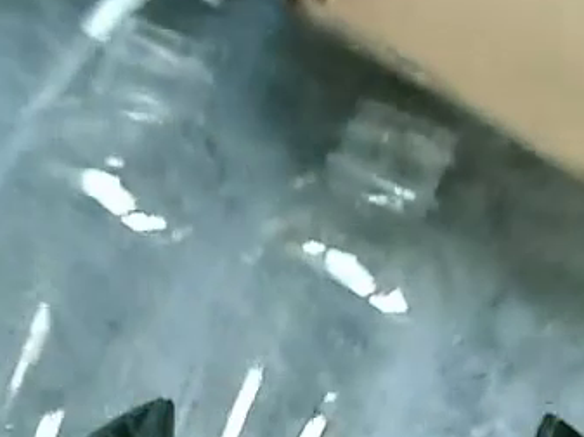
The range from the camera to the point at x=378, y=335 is 16 centimetres.
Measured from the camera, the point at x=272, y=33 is 15 centimetres away.
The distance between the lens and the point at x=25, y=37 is 15 centimetres.
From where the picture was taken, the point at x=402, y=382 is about 16 centimetres away.
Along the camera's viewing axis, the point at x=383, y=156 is 15 centimetres out.
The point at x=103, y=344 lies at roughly 16 centimetres from the camera.
